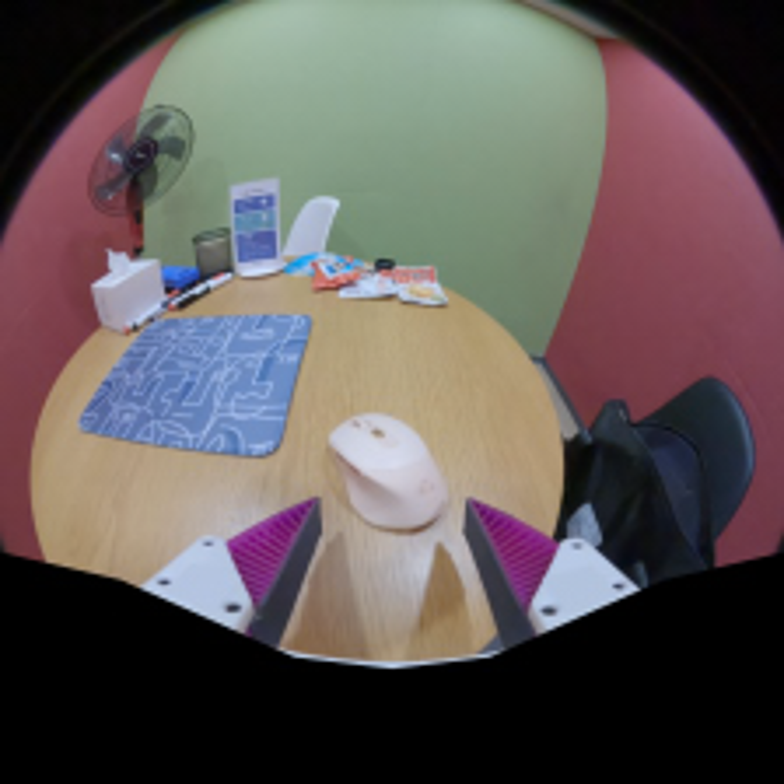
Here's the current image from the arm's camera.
the white tissue box compared to the beige computer mouse, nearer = beige computer mouse
the beige computer mouse width across (centimeters) = 6.2
distance the white tissue box near column 141, row 285 to the beige computer mouse near column 393, row 481 (centimeters) = 53.5
